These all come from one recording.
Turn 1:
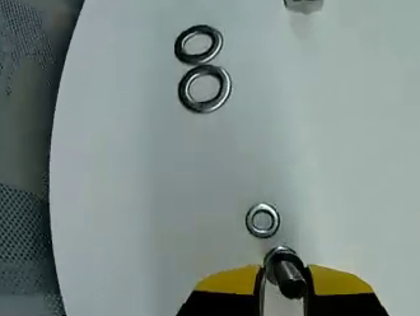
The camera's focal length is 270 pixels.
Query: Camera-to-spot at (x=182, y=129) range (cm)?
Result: The spot at (x=182, y=129) sits about 17.0 centimetres away.
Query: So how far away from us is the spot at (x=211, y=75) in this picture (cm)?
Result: It's 17.6 centimetres away.
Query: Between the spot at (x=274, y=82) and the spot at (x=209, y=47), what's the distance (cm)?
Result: 5.5 centimetres or so.
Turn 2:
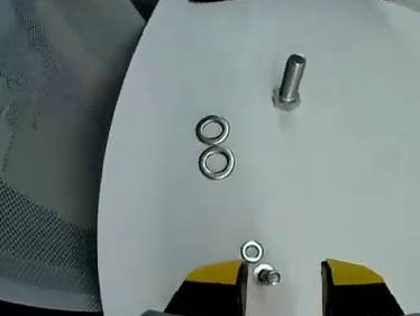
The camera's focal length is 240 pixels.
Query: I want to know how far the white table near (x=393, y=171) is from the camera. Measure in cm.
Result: That's 20.9 centimetres.
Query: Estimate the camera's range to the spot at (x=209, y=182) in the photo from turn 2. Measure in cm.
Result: Maybe 22.9 centimetres.
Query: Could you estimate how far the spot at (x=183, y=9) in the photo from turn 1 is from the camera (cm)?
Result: The spot at (x=183, y=9) in the photo from turn 1 sits about 20.0 centimetres away.
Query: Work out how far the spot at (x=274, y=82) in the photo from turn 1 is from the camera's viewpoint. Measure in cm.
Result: Around 16.8 centimetres.
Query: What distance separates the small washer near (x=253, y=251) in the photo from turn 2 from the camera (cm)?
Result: Roughly 19.5 centimetres from the viewpoint.
